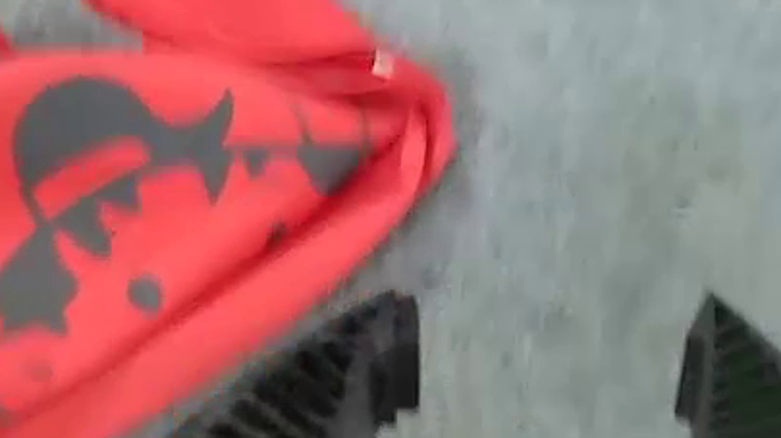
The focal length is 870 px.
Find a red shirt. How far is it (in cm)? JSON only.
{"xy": [114, 217], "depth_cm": 24.5}
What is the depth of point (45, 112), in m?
0.230
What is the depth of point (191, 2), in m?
0.276
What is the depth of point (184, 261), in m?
0.254
